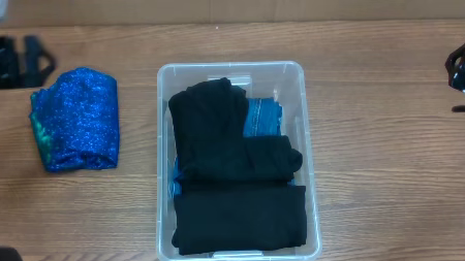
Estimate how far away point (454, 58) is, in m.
0.557
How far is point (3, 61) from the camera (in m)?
0.614
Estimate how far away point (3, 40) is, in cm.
60.7
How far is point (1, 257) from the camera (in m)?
0.471
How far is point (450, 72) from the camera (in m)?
0.547
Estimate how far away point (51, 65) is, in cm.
68.7
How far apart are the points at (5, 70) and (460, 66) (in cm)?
54.8
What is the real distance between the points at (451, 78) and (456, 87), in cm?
1.2
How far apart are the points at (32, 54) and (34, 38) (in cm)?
2.2
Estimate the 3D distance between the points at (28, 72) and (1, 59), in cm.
3.6
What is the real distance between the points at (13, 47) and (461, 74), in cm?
54.2
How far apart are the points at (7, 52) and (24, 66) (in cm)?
2.8
